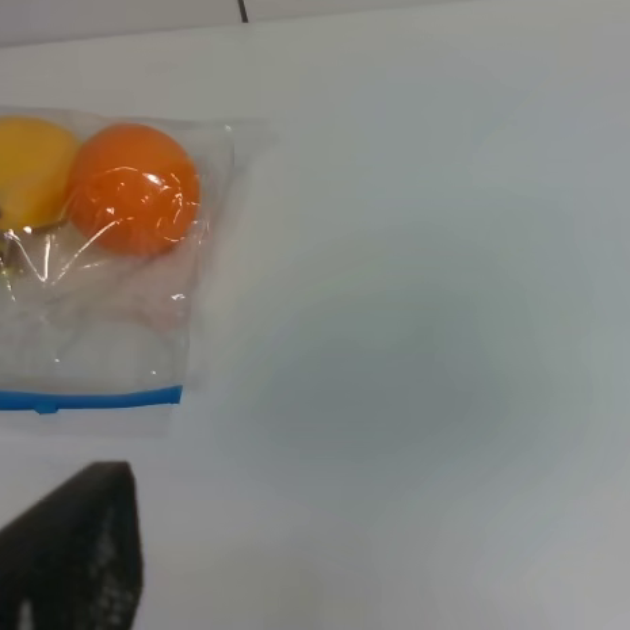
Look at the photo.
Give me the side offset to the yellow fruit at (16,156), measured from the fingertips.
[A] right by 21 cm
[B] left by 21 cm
B
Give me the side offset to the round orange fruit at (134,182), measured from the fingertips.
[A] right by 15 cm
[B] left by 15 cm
B
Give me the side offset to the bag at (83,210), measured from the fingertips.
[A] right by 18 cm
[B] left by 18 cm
B
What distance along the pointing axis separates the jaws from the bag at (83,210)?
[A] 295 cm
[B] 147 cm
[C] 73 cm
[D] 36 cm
D
